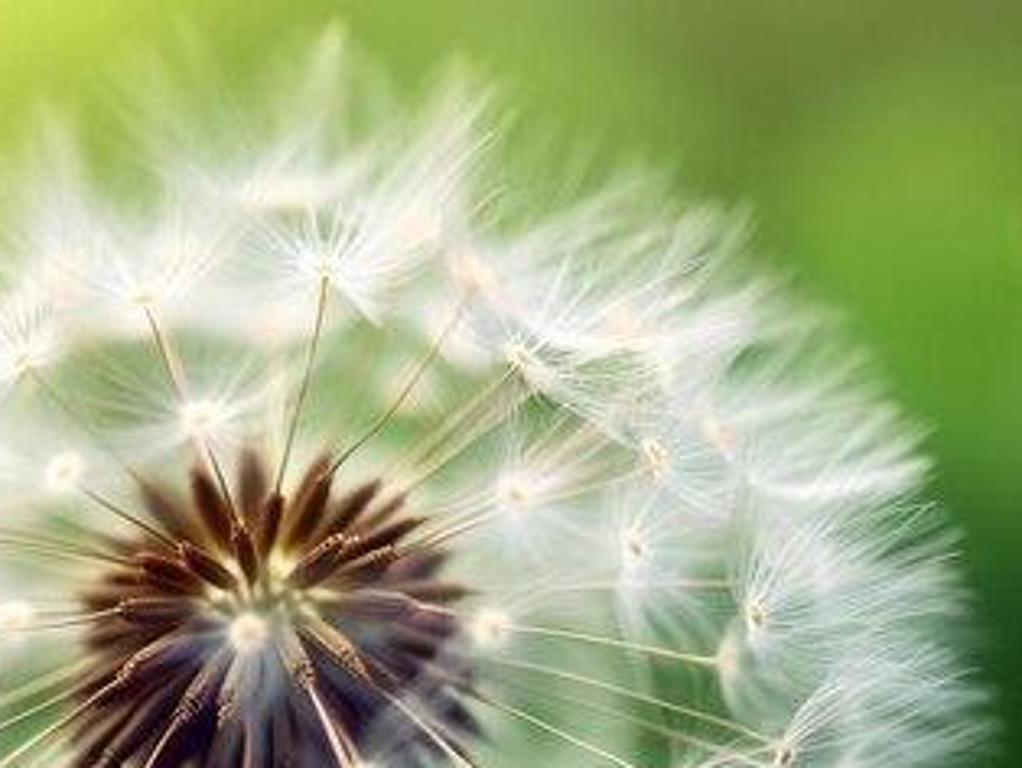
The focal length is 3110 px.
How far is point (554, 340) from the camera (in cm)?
10.3
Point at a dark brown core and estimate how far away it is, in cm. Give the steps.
Position in the image: (268, 645)
Opposite edges: (79, 711), (460, 590)
Span in the image = √((460 − 79)² + (711 − 590)²) = 400 px
True span ≈ 1.3 cm
Distance = focal length × true span / span in the image = 3110 × 1.3 / 400 = 10.1 cm
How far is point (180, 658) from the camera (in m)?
0.098
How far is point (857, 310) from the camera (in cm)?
12.9
